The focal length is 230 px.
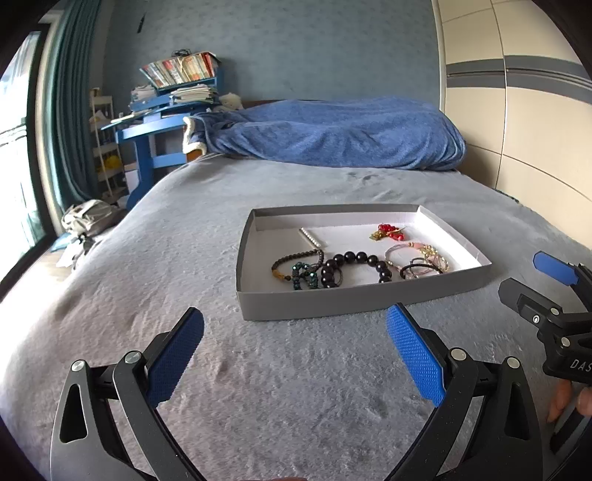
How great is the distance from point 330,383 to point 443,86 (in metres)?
2.37

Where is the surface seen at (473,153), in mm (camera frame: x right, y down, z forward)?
(1366, -703, 1260)

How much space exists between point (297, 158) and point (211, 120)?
480mm

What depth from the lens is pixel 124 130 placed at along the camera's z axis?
1.10m

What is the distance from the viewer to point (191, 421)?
0.347 feet

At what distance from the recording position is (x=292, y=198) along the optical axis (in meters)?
0.49

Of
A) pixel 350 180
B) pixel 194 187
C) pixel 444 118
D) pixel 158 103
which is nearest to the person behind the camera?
pixel 194 187

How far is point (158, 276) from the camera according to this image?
0.24 metres

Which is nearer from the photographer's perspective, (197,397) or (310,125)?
(197,397)

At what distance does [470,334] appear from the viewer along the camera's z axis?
16.1cm

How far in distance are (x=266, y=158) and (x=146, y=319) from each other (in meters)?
0.89

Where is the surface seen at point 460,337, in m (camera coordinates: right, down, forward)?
(0.154, 0.087, 0.160)

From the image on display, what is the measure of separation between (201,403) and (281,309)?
0.334 ft

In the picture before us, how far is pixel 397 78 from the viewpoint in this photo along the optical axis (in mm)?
1382

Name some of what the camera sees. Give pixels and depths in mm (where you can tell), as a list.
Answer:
- blue blanket (333, 133): 921 mm
- blue desk (144, 135): 1206 mm
- wardrobe (518, 110)
- black bead bracelet (357, 265)
- green bead bracelet (305, 276)
- shallow grey box lid (333, 302): 187 mm

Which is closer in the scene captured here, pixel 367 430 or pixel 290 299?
pixel 367 430

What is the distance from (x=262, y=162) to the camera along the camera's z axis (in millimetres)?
898

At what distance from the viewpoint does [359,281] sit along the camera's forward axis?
24.2cm
